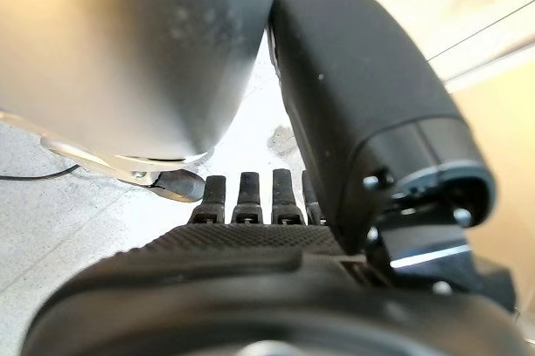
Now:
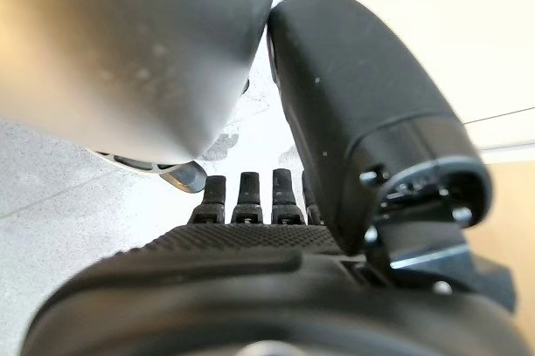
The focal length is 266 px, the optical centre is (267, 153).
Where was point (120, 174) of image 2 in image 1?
[118, 205]
